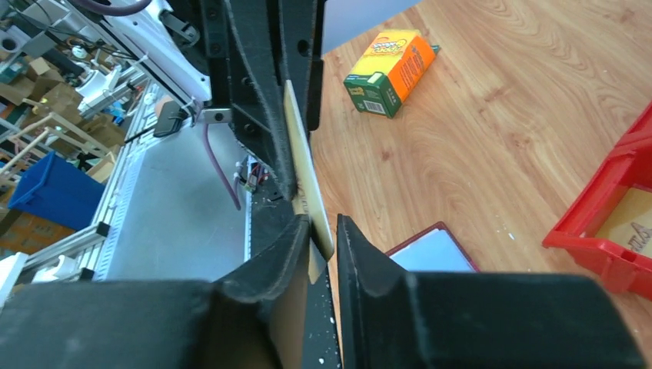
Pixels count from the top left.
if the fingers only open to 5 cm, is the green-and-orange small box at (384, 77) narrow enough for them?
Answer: no
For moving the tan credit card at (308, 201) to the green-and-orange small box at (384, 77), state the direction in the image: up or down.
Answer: up
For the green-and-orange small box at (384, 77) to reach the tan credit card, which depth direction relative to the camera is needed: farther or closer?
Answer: closer
